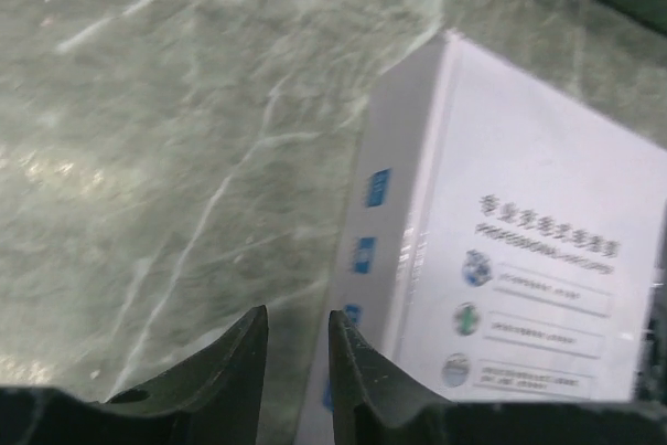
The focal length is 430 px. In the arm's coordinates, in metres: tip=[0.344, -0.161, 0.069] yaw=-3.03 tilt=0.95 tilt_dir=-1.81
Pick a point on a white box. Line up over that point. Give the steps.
White box: at (504, 231)
Going straight down, the gripper lands at: (252, 304)
Error right in the image ≈ 0.084 m
Error up in the image ≈ 0.033 m
Image right, in the arm's axes = (cos(yaw), sin(yaw)) = (cos(-3.03), sin(-3.03)) = (-0.994, -0.111)
Image up, in the arm's axes = (-sin(yaw), cos(yaw)) = (0.111, -0.994)
Move = error right × image right + error up × image up = 0.084 × (-0.994, -0.111) + 0.033 × (0.111, -0.994) = (-0.080, -0.042) m
Target = tip + move = (0.344, -0.161) + (-0.080, -0.042) = (0.264, -0.203) m
Length of the move = √((-0.080)² + (-0.042)²) = 0.090 m
Lined up already (within 0.02 m)? 0.090 ≥ 0.02, so no
